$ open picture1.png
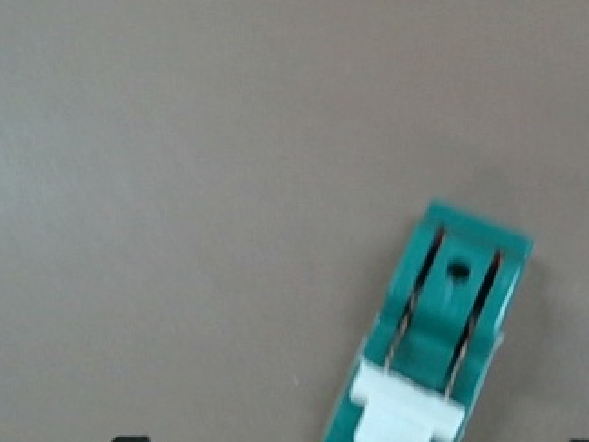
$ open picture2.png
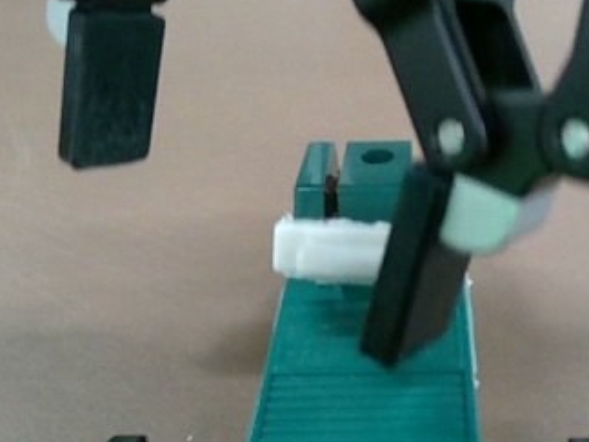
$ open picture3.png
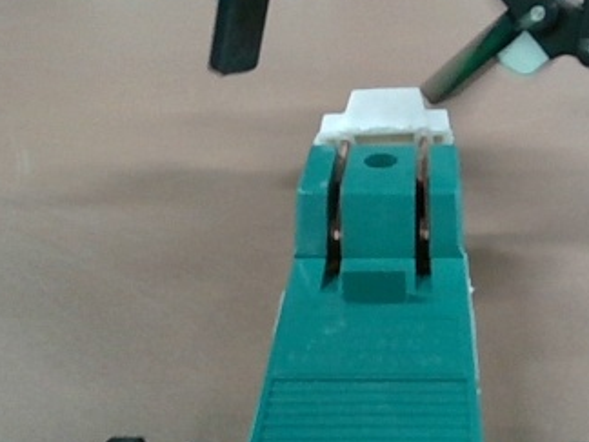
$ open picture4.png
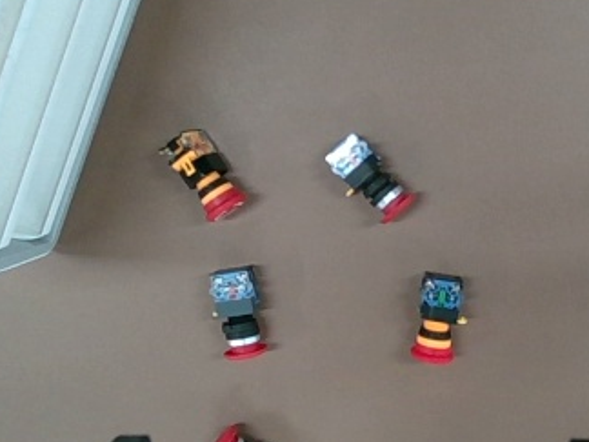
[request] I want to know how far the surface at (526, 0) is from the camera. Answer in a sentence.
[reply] The distance from the camera to the surface at (526, 0) is 0.581 m.
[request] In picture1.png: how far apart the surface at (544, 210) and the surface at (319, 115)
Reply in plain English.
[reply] Straight-line distance, the surface at (544, 210) to the surface at (319, 115): 0.108 m.
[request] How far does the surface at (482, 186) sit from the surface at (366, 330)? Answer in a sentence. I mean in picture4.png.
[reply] distance from the surface at (366, 330) to the surface at (482, 186) is roughly 0.167 m
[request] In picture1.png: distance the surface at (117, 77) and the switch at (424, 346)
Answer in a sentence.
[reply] Between the surface at (117, 77) and the switch at (424, 346), the distance is 0.193 m.
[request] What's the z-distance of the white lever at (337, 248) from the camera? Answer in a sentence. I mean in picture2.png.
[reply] The photo places the white lever at (337, 248) at a depth of 0.148 m.
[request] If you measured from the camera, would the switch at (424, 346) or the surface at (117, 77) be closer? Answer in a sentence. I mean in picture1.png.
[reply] Between the surface at (117, 77) and the switch at (424, 346), the nearer to the camera turns out to be the switch at (424, 346).
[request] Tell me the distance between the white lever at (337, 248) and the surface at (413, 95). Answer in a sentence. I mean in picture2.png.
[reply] distance from the white lever at (337, 248) to the surface at (413, 95) is roughly 0.045 m
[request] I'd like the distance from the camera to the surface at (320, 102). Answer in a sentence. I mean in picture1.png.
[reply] In camera coordinates, the surface at (320, 102) has a depth of 0.320 m.
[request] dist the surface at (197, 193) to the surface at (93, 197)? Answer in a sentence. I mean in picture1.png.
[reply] The surface at (197, 193) and the surface at (93, 197) are 0.045 m apart.
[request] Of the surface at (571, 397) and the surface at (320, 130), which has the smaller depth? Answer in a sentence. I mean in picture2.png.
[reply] Between the surface at (571, 397) and the surface at (320, 130), the one that comes first in depth is the surface at (571, 397).
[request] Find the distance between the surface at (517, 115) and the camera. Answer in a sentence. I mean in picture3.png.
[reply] The surface at (517, 115) sits 0.324 m from the camera.
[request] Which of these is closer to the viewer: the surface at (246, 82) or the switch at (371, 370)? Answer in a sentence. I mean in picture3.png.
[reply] The nearer to the camera, of the surface at (246, 82) and the switch at (371, 370), is the switch at (371, 370).
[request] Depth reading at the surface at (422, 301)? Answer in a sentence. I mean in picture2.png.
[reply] The surface at (422, 301) sits 0.127 m from the camera.
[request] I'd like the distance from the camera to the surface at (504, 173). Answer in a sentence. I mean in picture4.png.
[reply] The surface at (504, 173) lies at roughly 0.602 m from the camera.
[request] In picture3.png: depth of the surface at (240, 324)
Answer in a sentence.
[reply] The camera is separated from the surface at (240, 324) by 0.210 m.
